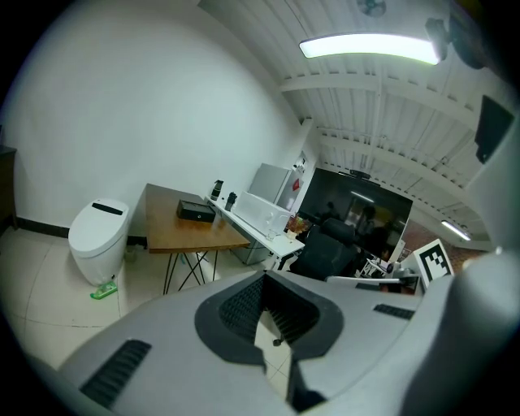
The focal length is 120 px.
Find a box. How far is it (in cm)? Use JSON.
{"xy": [196, 212], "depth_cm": 74.3}
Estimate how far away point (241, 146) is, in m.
1.523
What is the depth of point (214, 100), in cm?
101.1
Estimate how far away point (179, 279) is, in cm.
98.0
